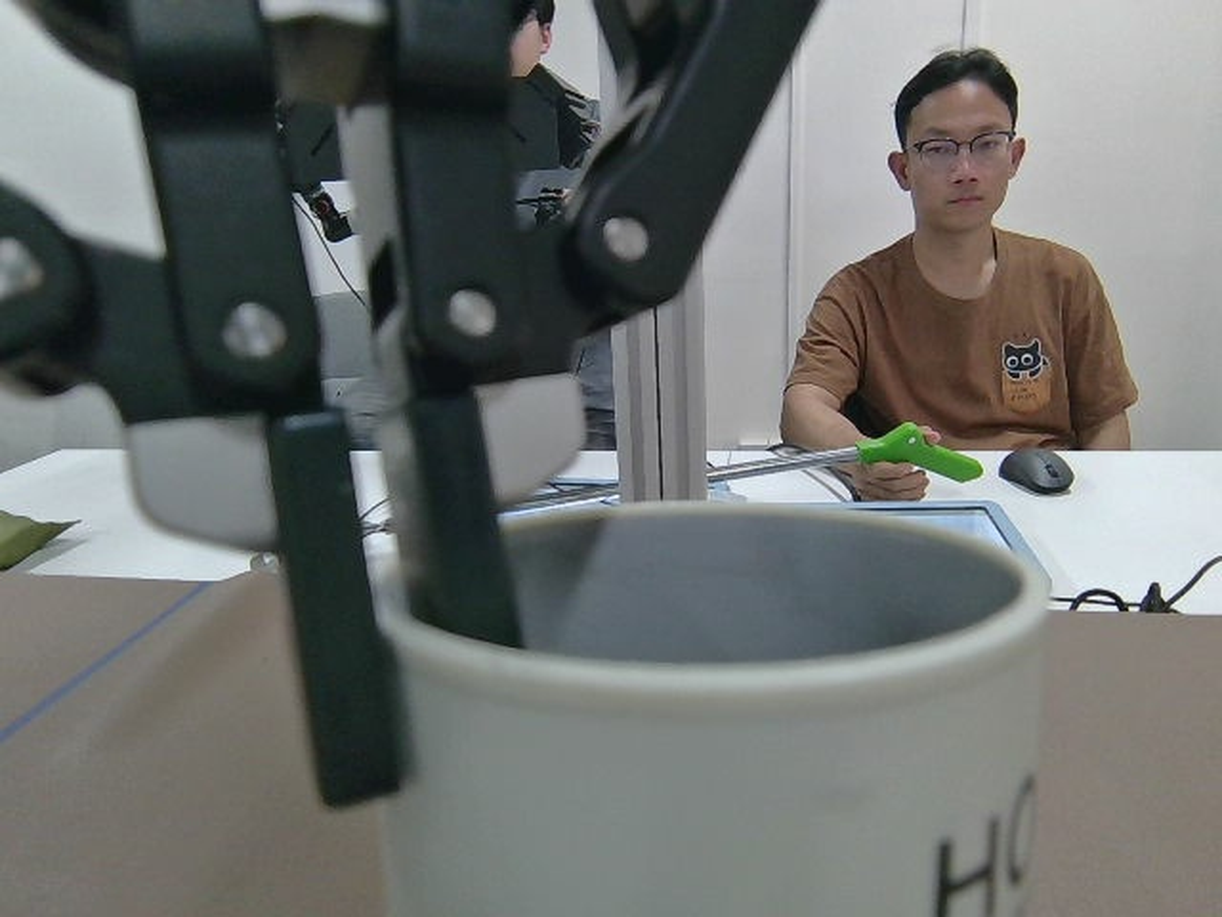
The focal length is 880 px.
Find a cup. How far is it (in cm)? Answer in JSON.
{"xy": [766, 711], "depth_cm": 8.9}
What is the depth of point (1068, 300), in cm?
142.6
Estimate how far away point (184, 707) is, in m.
0.573
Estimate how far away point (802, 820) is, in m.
0.092
